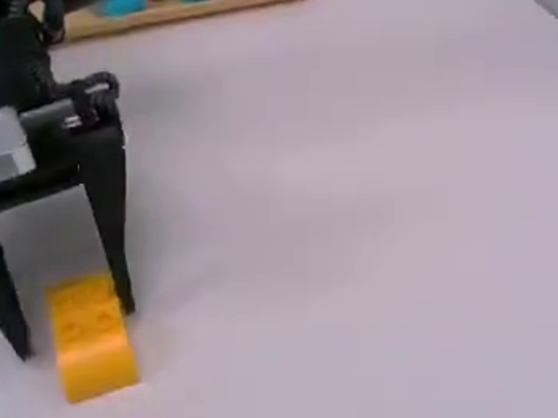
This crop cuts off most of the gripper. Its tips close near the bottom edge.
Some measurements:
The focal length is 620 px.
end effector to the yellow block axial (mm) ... 145
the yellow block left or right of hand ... left
